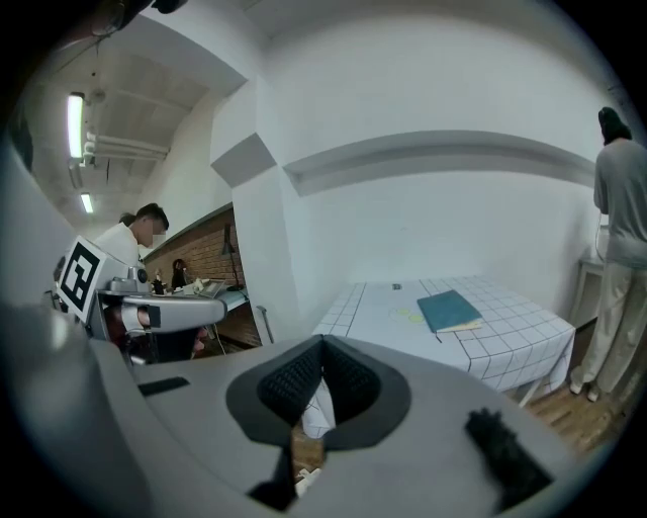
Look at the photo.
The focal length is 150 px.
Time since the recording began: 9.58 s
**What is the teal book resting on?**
The teal book is resting on a table covered with a cloth.

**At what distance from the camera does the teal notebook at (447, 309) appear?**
about 412 mm

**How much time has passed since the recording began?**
9.58 seconds have passed since the recording began.

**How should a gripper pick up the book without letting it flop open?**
Grip it firmly by the spine

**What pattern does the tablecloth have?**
A grid of dark lines on white

